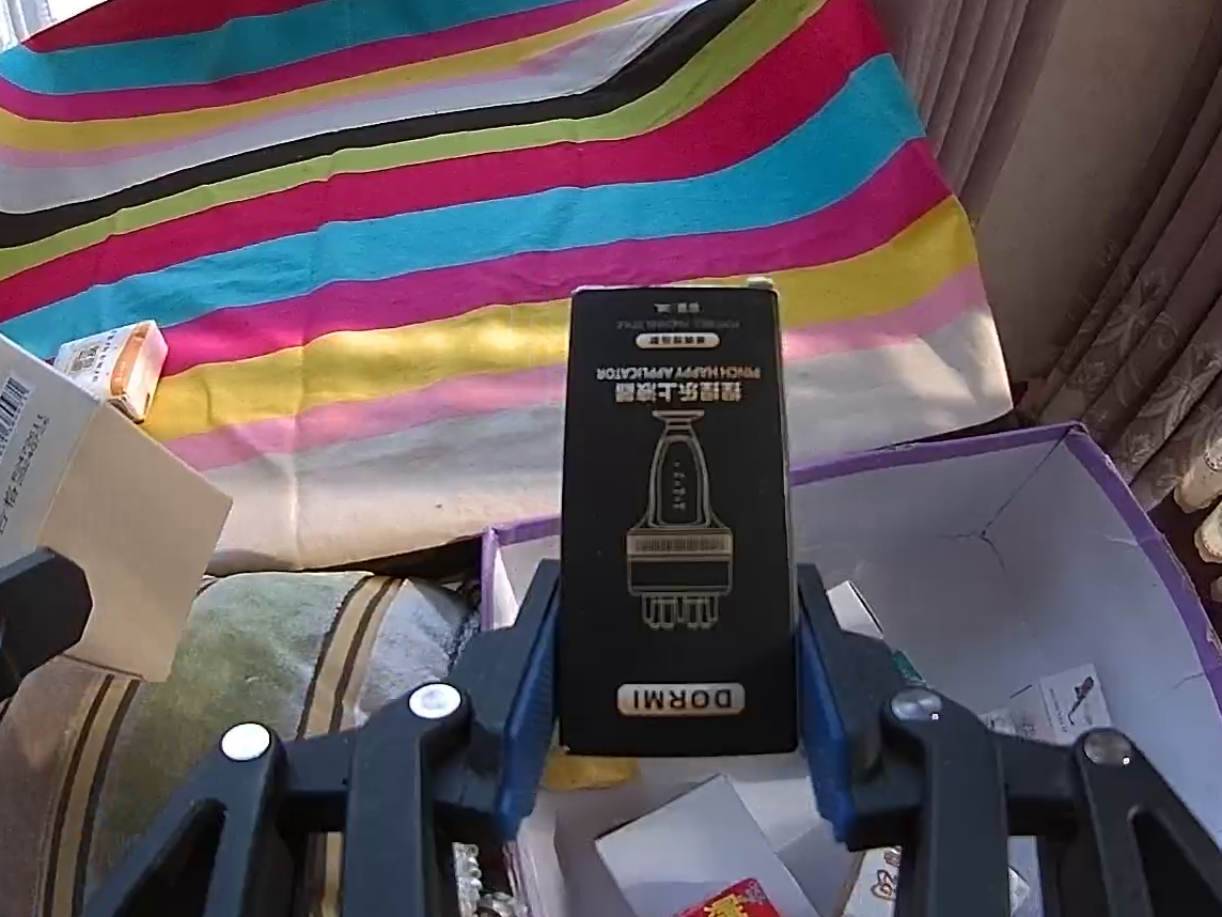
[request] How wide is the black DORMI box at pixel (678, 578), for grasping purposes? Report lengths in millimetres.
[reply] Approx. 37 millimetres.
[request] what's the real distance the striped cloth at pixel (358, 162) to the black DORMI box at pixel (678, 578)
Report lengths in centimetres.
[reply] Approx. 43.4 centimetres.
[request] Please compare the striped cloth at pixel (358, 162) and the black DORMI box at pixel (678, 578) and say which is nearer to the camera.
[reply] The black DORMI box.
